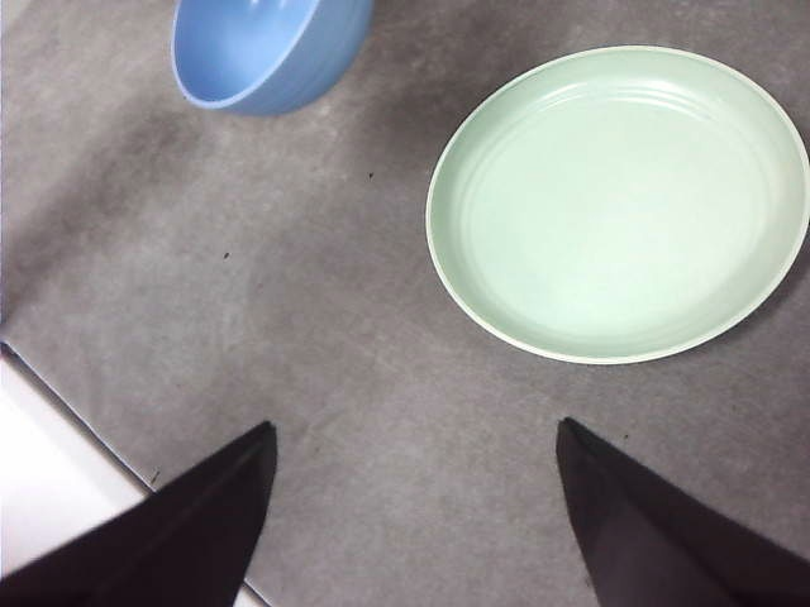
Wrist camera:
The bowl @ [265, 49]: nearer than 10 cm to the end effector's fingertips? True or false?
False
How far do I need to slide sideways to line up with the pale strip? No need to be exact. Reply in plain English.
26 cm left.
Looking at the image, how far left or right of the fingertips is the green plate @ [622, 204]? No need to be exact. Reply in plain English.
Best guess: 12 cm right.
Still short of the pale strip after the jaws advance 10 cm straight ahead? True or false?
True
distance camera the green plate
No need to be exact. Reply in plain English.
Somewhere near 34 cm.
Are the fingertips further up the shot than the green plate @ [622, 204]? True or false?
False.
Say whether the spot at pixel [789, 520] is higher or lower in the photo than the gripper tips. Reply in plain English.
In the photo, the spot at pixel [789, 520] appears lower than the gripper tips.
